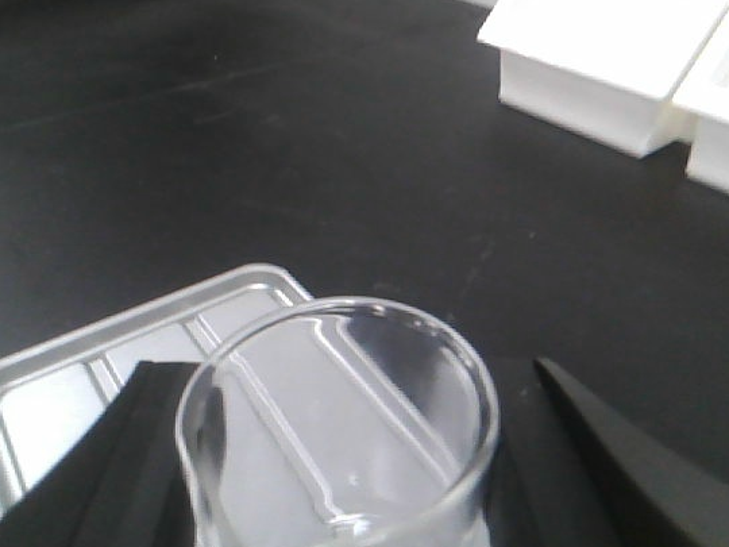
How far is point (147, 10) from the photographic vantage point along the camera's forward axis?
736mm

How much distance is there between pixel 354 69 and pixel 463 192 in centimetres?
23.8

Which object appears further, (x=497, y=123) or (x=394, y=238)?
(x=497, y=123)

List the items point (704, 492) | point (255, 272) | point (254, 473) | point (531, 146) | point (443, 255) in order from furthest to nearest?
1. point (531, 146)
2. point (443, 255)
3. point (255, 272)
4. point (254, 473)
5. point (704, 492)

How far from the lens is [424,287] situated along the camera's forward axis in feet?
1.103

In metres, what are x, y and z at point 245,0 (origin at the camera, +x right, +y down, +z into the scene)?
(-0.144, -0.329, 0.784)

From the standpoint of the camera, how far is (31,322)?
304 mm

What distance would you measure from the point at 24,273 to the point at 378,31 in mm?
481

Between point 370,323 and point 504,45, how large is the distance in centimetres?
41.6

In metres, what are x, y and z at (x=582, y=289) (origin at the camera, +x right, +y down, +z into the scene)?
(0.109, 0.008, 0.340)

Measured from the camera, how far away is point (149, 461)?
9.1 centimetres

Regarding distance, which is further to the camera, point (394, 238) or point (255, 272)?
point (394, 238)

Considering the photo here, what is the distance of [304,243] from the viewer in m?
0.364

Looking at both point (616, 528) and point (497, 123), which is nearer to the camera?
point (616, 528)

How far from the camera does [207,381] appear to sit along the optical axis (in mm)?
108

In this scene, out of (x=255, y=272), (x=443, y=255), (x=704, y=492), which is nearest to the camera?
(x=704, y=492)

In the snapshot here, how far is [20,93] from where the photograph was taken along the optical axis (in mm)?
535

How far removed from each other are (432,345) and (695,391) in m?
0.213

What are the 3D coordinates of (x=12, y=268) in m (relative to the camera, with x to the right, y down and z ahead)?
(-0.180, -0.003, 0.338)

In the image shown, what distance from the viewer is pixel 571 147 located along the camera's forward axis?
47.5 cm

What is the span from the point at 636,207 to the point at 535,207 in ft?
0.202

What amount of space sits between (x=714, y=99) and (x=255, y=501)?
1.264 ft

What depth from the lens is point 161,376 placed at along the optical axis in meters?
0.111
